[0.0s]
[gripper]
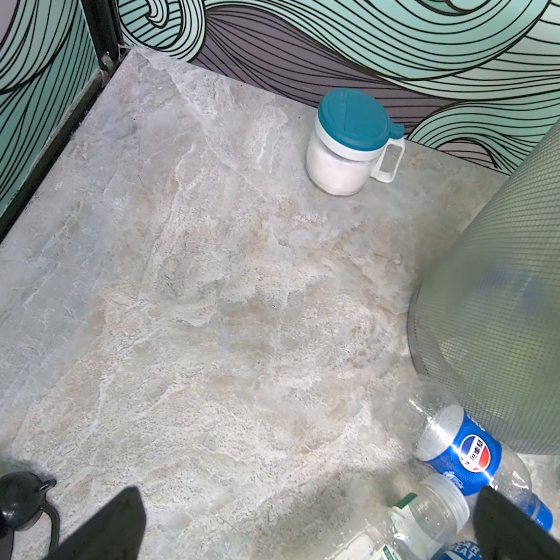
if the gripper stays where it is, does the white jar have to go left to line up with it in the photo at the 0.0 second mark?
Yes.
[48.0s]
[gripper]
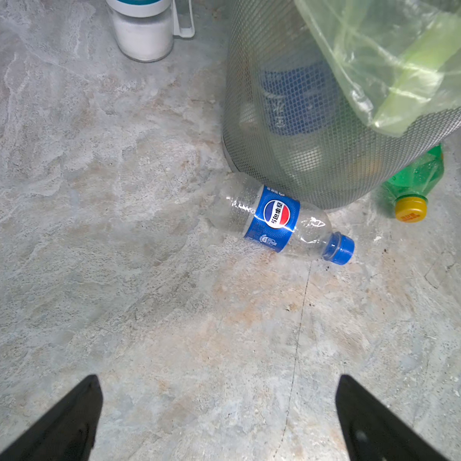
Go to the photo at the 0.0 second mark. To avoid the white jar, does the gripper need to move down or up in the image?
Down.
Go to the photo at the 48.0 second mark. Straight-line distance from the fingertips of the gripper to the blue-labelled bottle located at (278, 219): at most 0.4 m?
Yes.
